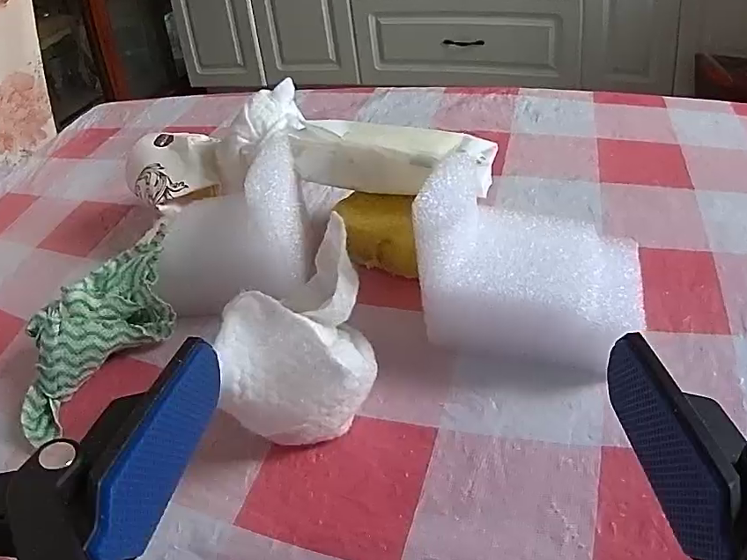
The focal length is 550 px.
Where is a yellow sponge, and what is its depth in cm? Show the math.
Position in the image: (380, 236)
Edges: (374, 193), (378, 270)
Span in the image = √((378 − 374)² + (270 − 193)²) = 77 px
Actual span ≈ 3.5 cm
Depth = focal length × actual span ÷ span in the image = 550 × 3.5 ÷ 77 = 25.0 cm
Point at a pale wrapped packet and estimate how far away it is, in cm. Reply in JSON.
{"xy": [385, 149], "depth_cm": 24.1}
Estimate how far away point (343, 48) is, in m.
1.78
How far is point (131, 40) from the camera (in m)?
1.95
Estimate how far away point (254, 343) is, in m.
0.15
